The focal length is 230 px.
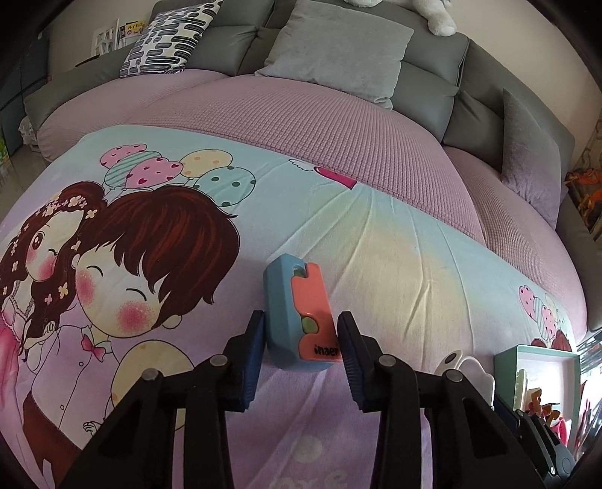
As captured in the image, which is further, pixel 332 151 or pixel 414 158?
pixel 414 158

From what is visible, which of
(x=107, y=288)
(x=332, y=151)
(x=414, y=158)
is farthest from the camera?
(x=414, y=158)

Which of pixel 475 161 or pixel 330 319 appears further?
pixel 475 161

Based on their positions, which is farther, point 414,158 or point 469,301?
point 414,158

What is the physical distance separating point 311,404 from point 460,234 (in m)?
0.271

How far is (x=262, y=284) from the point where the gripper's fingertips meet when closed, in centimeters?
3.9

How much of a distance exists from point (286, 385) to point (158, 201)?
17.9cm

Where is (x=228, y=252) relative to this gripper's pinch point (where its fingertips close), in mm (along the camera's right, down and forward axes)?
(-52, -39, 32)

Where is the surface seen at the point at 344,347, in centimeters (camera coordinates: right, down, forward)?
(2.1, 4.2, 10.4)

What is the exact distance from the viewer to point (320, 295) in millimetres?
130

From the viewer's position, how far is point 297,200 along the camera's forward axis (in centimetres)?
20.9

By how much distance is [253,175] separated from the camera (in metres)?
0.218

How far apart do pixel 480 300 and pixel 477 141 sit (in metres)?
0.725

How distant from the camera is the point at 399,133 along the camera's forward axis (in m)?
0.411

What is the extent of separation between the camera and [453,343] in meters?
0.156

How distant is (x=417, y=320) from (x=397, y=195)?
186 millimetres

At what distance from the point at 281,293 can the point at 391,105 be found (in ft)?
2.188

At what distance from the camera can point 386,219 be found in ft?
0.729

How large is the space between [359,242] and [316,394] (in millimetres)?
127

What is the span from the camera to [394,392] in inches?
2.37

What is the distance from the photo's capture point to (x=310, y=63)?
46.5 cm

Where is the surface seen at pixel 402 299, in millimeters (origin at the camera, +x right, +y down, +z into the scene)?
(82, 32, 171)

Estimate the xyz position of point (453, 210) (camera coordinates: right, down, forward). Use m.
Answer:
(0.245, -0.077, 0.305)

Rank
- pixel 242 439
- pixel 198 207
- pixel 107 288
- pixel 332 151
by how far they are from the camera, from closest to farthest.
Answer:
1. pixel 242 439
2. pixel 107 288
3. pixel 198 207
4. pixel 332 151

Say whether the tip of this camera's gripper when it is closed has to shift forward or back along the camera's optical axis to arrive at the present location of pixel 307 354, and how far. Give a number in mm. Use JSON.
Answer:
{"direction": "back", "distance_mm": 28}

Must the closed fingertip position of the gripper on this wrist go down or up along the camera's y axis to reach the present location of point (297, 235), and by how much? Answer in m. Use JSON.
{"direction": "up", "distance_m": 0.054}

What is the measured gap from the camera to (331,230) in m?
0.196
